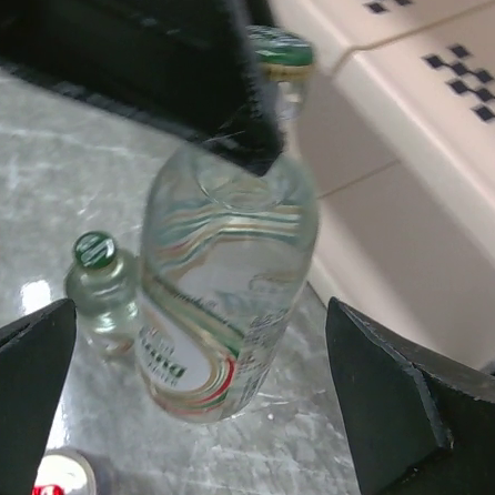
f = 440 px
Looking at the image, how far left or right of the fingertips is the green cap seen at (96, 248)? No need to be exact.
My estimate is 7 centimeters to the left.
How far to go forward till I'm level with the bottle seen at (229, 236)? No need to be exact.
The bottle seen at (229, 236) is 1 centimeter ahead.
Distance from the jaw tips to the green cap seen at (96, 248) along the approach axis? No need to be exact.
Approximately 10 centimeters.
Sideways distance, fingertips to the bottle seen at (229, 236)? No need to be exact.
Something like 1 centimeter to the right.
